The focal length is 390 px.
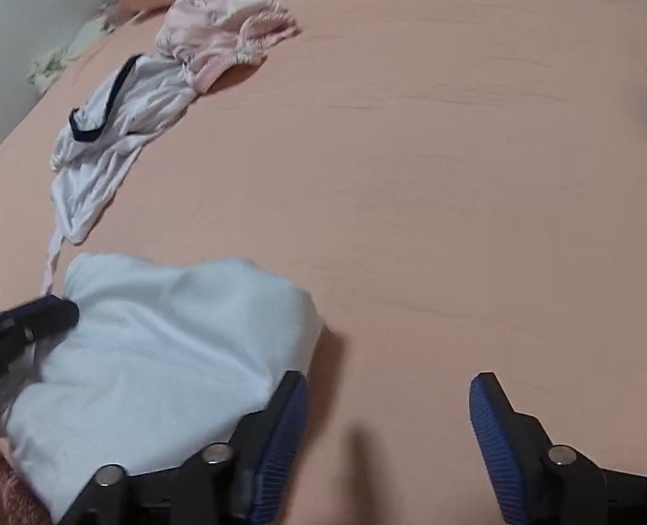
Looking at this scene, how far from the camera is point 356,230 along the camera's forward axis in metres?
0.21

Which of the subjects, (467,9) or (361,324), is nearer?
(361,324)

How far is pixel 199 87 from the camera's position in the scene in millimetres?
389

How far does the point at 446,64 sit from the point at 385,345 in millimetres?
260

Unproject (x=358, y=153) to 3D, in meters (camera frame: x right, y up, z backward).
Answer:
(0.022, 0.074, -0.253)

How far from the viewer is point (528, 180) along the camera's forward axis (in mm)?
199

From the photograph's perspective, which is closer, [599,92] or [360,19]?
[599,92]

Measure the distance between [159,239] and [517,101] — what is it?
0.28 m

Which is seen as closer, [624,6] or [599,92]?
[599,92]

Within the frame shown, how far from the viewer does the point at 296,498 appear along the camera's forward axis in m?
0.14

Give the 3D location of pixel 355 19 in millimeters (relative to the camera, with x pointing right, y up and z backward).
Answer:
(28, 308, -416)

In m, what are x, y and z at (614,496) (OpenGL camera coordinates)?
(0.061, -0.051, -0.053)

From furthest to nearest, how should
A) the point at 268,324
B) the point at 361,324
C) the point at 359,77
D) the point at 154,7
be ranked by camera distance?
1. the point at 154,7
2. the point at 359,77
3. the point at 361,324
4. the point at 268,324

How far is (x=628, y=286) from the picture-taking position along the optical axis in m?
0.14

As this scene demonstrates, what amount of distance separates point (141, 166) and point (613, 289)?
0.39 m

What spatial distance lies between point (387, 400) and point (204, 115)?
0.33m

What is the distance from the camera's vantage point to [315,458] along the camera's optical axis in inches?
5.97

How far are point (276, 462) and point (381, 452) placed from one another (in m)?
0.08

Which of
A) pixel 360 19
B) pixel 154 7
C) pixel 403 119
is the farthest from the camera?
pixel 154 7

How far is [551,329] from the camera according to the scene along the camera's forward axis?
15.0cm

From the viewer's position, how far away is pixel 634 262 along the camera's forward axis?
0.15 m

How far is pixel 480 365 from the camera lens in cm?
15.2

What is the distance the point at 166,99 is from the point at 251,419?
0.39m
